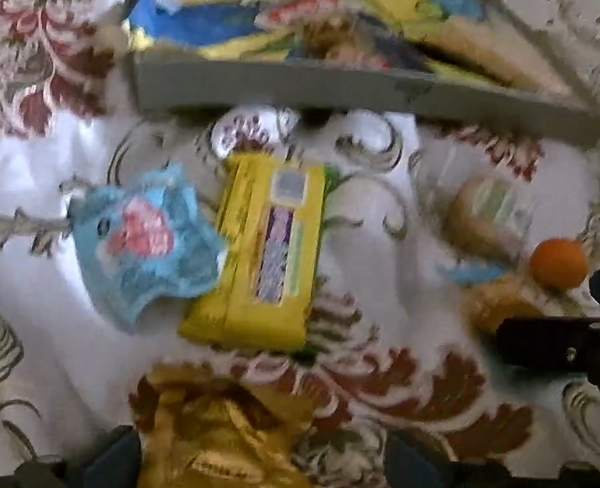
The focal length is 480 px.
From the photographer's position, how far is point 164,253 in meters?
0.207

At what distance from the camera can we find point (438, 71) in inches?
12.80

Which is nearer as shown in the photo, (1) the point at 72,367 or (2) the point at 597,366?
(2) the point at 597,366

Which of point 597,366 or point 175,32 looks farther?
point 175,32

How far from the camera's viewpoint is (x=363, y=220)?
25.1cm

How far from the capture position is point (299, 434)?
172mm

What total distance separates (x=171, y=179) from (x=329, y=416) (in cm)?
14.7

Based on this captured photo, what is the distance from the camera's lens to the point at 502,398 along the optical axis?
184 millimetres

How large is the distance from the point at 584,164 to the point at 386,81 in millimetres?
184

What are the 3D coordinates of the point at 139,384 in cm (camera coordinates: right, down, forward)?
(-6.1, 5.2, 16.8)

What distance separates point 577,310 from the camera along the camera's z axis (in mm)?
254

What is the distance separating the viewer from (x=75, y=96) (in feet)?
0.892

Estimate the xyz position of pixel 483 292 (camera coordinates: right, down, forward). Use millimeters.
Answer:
(101, 24, 246)

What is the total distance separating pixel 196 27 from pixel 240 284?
0.789 ft

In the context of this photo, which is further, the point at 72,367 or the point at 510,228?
the point at 510,228

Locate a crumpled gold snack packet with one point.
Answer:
[223, 477]

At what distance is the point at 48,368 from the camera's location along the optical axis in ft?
0.453

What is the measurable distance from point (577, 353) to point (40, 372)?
180 mm
